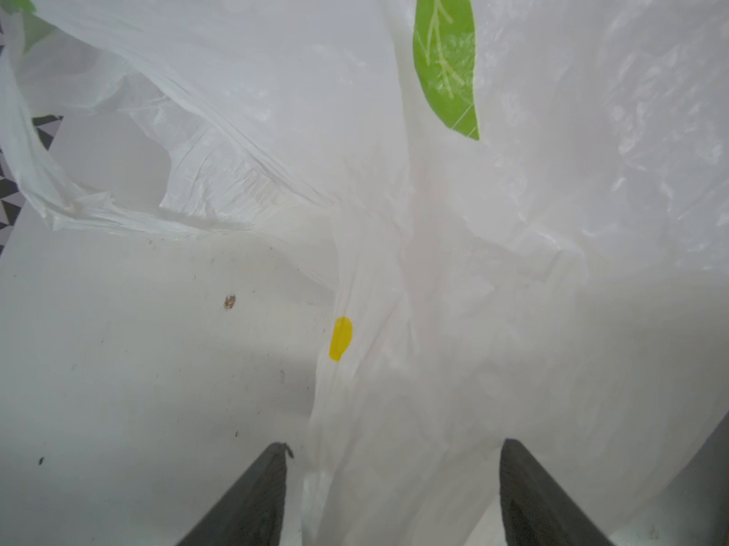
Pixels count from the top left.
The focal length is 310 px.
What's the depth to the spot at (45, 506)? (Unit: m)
0.243 m.
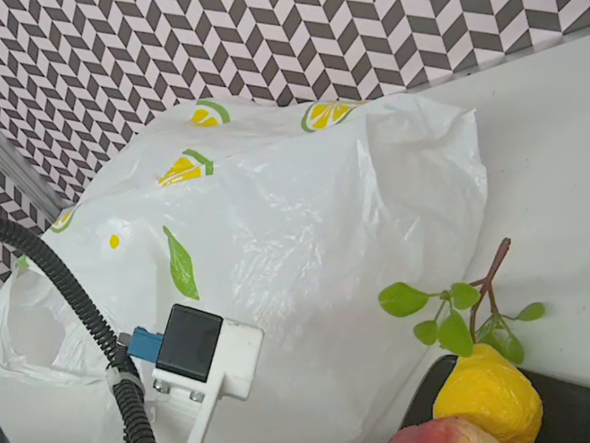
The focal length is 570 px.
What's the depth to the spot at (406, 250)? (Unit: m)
0.483 m.
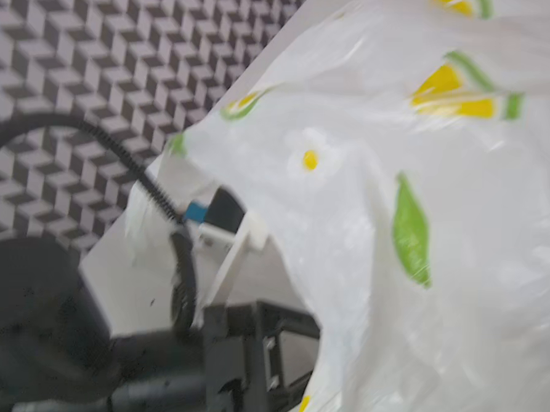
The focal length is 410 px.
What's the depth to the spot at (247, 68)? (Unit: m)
0.692 m.
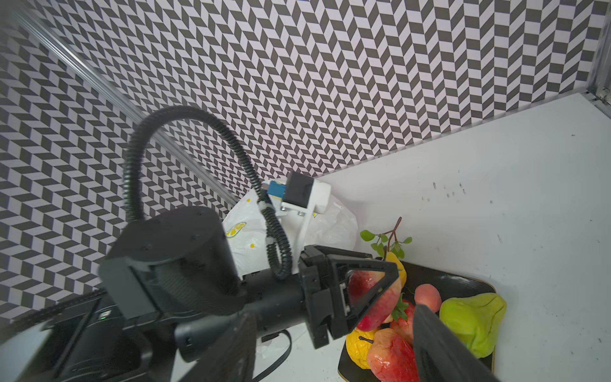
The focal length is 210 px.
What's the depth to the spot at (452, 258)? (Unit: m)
0.361 m.
